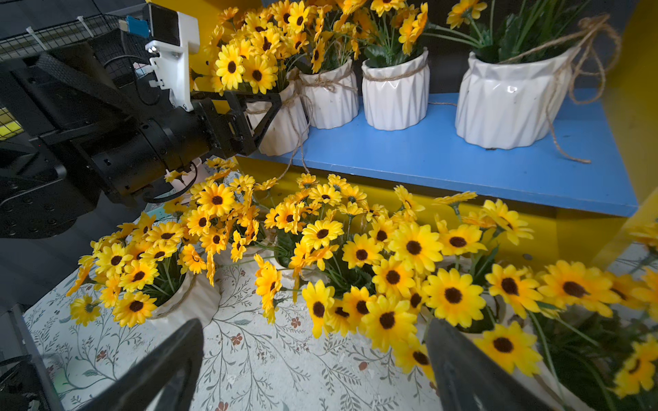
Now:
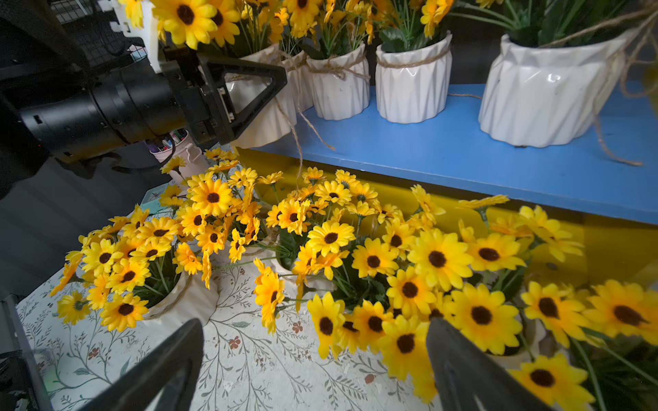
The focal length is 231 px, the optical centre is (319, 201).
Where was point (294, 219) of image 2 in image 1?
[290, 220]
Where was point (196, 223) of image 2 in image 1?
[201, 224]
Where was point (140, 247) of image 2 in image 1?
[149, 249]
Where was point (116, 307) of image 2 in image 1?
[127, 303]
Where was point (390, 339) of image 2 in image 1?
[373, 316]
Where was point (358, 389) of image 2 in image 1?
[353, 376]
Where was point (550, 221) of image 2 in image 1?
[510, 212]
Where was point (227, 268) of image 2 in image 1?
[228, 270]
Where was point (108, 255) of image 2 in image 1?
[119, 258]
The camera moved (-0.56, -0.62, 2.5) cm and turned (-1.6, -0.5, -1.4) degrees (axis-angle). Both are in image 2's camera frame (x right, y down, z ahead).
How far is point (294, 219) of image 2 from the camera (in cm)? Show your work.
Same point in image 1: (290, 220)
Lens distortion: small
Without the rotation = (290, 220) rotated by (1.6, 0.5, 1.4) degrees = (292, 213)
Disparity in y = 213 - 219 = -6 px, too small to triangulate
Estimated depth ≈ 27.0 cm
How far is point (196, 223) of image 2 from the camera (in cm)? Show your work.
Same point in image 1: (201, 224)
Lens distortion: small
Without the rotation = (201, 224) rotated by (1.6, 0.5, 1.4) degrees = (203, 215)
Disparity in y = 215 - 223 = -8 px, too small to triangulate
Estimated depth ≈ 26.3 cm
